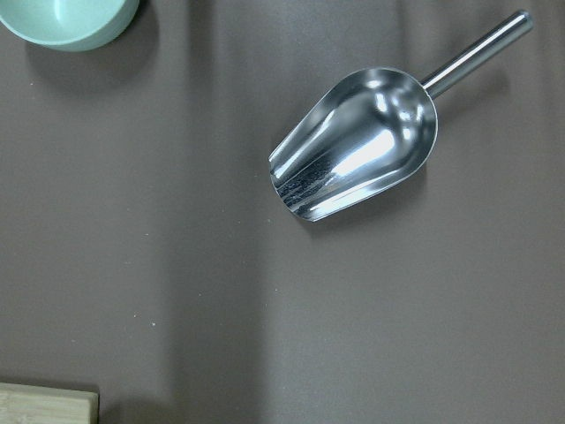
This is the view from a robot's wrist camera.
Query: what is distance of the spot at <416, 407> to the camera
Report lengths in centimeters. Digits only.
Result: 35
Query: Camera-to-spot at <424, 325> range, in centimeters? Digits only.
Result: 36
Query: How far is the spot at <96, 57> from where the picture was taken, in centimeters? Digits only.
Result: 39
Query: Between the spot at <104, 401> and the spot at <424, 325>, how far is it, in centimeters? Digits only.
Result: 30
